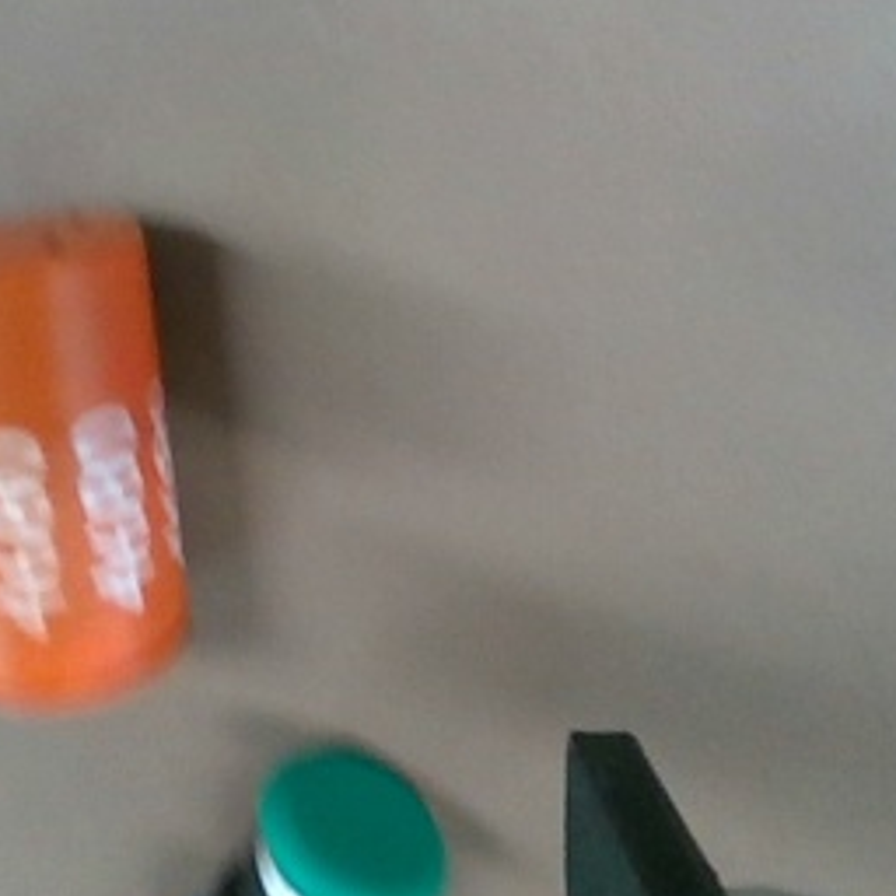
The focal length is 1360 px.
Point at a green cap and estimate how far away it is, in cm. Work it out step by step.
Location: (355, 838)
Edge pixels: (263, 791), (447, 883)
Apparent span = √((447 − 263)² + (883 − 791)²) = 206 px
Real span ≈ 3.9 cm
Distance from the camera = focal length × real span ÷ apparent span = 1360 × 3.9 ÷ 206 = 25.7 cm
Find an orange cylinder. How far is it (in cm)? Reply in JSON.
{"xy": [19, 313], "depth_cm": 22.0}
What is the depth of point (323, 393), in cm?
25.4
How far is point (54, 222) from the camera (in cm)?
25.3
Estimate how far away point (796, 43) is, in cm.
21.7
